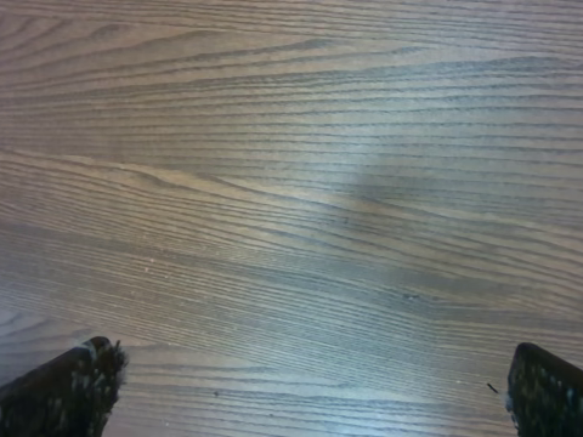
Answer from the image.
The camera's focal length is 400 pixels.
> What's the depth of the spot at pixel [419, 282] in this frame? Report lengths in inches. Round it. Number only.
12
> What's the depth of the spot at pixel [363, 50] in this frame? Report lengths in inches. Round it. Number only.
12
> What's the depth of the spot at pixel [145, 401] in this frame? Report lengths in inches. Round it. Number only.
15
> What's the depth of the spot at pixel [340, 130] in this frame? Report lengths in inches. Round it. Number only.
12
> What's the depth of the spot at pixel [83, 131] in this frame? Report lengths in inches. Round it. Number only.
15
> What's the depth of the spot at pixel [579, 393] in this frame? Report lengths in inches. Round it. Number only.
3
